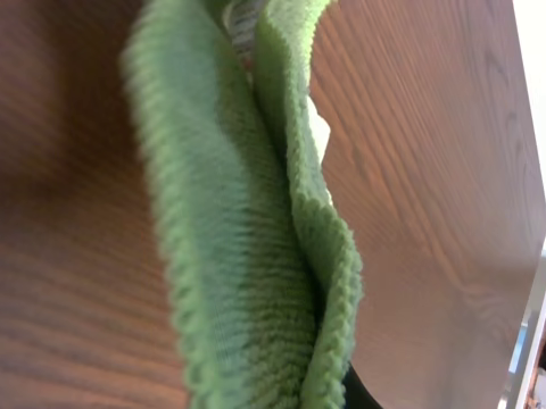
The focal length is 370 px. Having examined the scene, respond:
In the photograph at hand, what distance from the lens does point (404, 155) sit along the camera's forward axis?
313 millimetres

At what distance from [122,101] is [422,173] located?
28.0 cm

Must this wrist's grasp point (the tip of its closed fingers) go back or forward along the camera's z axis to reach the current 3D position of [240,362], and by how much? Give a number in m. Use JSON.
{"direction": "back", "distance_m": 0.025}

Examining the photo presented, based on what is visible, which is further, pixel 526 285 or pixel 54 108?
pixel 526 285

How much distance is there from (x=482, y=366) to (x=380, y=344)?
1.458 feet

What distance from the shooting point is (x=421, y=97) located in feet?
1.043

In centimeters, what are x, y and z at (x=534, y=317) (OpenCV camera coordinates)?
(76.9, 33.4, 104.3)

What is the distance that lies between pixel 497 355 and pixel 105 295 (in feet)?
2.657

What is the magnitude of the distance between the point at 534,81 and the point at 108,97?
64.9 centimetres

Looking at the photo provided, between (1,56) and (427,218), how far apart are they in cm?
35.1

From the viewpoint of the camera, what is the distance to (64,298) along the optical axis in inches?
5.77

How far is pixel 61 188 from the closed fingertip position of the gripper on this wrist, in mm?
101

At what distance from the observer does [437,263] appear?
1.330 feet

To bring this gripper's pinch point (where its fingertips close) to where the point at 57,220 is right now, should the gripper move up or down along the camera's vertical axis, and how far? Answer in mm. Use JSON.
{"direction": "up", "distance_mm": 28}

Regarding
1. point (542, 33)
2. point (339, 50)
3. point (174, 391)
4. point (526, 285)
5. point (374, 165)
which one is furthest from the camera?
point (526, 285)

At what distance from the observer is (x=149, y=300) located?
172 millimetres

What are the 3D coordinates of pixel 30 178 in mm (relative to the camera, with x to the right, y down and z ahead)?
(-85, -9, 133)

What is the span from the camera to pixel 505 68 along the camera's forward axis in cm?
46.5

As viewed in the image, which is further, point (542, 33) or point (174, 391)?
point (542, 33)

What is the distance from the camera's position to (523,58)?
0.532 meters

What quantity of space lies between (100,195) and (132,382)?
89 mm

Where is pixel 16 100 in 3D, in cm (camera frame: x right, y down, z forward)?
(-8.6, -3.5, 12.6)

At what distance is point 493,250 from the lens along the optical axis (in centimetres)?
56.2

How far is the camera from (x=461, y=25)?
0.351 meters

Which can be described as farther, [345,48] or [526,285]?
[526,285]

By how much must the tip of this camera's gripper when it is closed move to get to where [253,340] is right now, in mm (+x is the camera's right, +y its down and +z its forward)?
(-7, -6, -18)

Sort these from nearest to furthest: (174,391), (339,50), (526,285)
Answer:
(174,391) → (339,50) → (526,285)
